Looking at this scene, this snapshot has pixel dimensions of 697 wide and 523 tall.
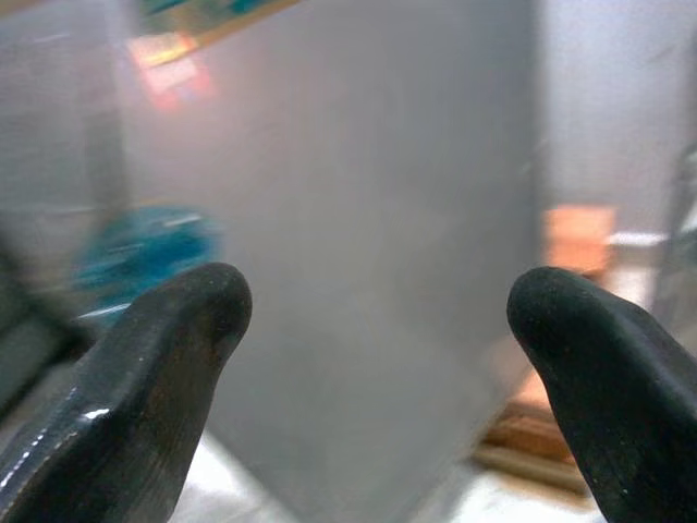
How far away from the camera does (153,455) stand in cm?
6.2

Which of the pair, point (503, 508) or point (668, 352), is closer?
point (668, 352)

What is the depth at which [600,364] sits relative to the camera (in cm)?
7.1

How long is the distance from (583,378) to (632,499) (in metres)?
0.019

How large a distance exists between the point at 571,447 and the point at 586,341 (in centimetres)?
2.3

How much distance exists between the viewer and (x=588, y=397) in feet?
0.247

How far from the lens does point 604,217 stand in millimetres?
892

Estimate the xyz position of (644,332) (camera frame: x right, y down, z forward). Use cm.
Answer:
(4.4, 1.1, 6.7)

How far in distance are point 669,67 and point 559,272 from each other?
972 millimetres

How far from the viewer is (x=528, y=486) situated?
0.821m

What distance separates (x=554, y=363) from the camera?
86 millimetres

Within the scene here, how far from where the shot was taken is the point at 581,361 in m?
0.077

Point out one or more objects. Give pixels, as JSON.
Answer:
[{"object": "fridge", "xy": [359, 195]}]

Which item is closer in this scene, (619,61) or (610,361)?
(610,361)

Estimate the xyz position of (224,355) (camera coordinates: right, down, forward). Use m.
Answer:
(-0.027, 0.020, 0.093)

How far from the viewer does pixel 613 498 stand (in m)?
0.070

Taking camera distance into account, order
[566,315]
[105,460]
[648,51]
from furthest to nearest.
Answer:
[648,51] → [566,315] → [105,460]
